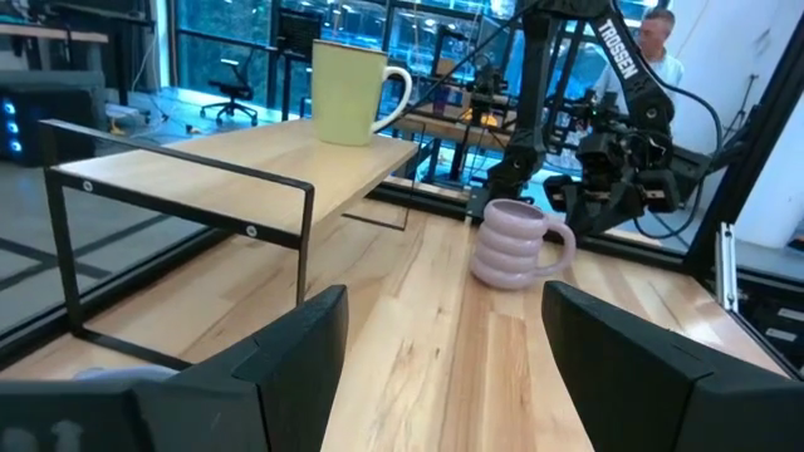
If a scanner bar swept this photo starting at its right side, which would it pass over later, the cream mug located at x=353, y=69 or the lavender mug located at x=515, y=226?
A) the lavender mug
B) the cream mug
B
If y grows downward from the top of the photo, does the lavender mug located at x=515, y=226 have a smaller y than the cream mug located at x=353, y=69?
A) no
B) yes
A
